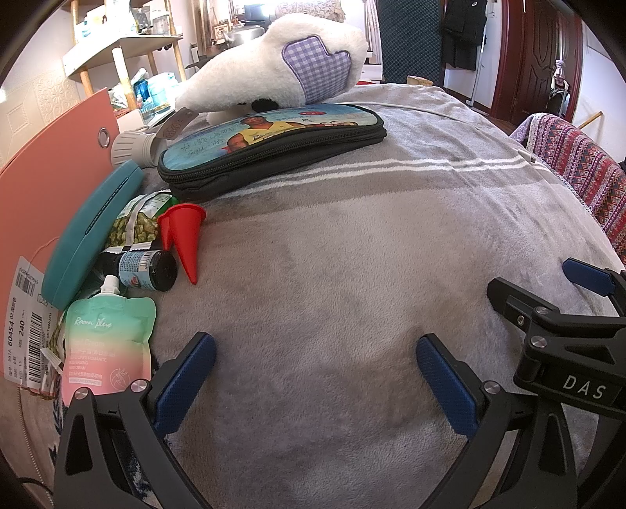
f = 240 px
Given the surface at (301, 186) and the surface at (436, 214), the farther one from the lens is the surface at (301, 186).
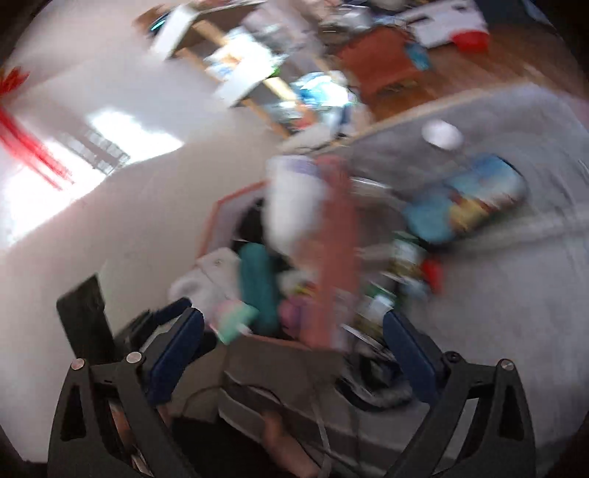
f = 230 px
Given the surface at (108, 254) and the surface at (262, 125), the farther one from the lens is the surface at (262, 125).
